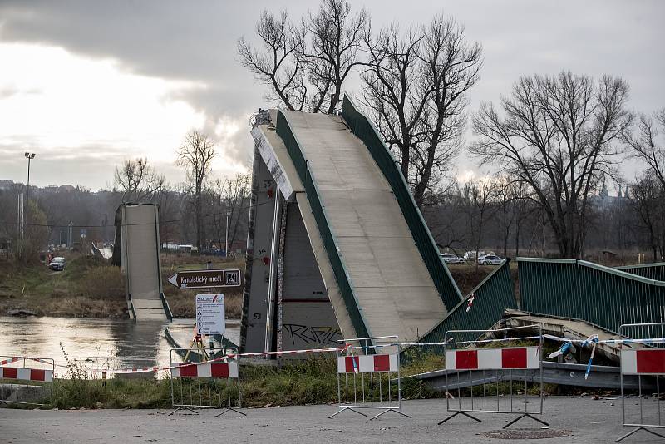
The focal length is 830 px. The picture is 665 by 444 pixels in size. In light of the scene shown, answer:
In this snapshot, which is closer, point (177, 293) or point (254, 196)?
point (254, 196)

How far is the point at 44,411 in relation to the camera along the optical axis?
15906mm

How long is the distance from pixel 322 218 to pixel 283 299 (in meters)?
7.41

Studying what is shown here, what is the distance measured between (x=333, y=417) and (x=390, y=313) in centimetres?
802

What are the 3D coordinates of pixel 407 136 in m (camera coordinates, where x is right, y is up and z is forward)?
(4.17, 4.72, 45.75)

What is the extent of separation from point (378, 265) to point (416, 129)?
83.9ft

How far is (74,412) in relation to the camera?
15.1 meters

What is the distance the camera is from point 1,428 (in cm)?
1209

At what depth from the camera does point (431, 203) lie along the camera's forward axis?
49.6 metres

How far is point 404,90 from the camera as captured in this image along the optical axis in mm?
46500

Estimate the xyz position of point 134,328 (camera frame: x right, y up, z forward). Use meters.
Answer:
(-11.01, -5.93, 45.88)

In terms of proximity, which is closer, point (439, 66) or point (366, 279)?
point (366, 279)

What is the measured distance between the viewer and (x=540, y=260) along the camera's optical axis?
16.5 m

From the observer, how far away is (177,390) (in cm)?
1602

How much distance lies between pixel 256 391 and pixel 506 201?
1776 inches

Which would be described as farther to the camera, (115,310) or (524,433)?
(115,310)

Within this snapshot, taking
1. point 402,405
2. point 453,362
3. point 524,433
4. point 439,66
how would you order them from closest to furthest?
point 524,433, point 453,362, point 402,405, point 439,66

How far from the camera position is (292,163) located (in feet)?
89.6

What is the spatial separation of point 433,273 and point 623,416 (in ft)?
40.7

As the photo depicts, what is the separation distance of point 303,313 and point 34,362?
31.1 feet

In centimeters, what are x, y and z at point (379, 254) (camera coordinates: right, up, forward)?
(129, -88, 2266)

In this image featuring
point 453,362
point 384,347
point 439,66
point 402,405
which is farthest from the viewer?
point 439,66

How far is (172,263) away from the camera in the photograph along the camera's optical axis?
7925 centimetres
